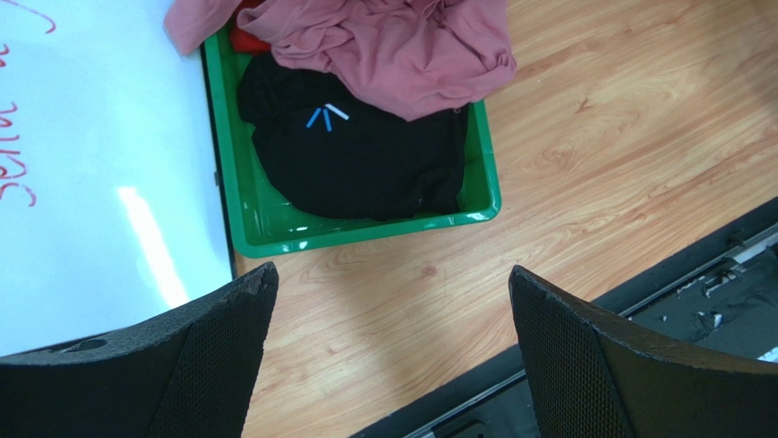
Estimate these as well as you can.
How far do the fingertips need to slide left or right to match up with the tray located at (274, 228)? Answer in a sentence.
The horizontal offset in the image from the tool tip to the tray located at (274, 228) is 4.9 in to the left.
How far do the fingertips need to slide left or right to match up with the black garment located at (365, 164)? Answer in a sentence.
The horizontal offset in the image from the tool tip to the black garment located at (365, 164) is 1.1 in to the left.
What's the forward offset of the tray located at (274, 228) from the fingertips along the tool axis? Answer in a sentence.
The tray located at (274, 228) lies ahead of the gripper tips, along the gripper axis, by 6.8 in.
